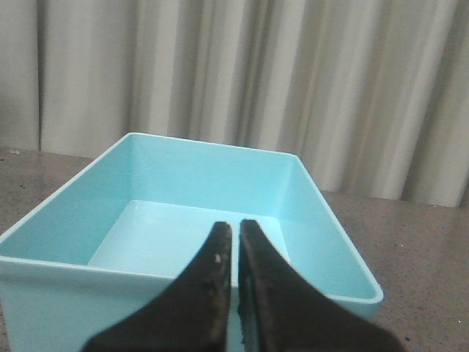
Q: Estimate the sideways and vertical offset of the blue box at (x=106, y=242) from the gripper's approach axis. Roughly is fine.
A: Left: 14 centimetres, then down: 15 centimetres.
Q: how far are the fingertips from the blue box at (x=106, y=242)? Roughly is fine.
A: About 32 centimetres.
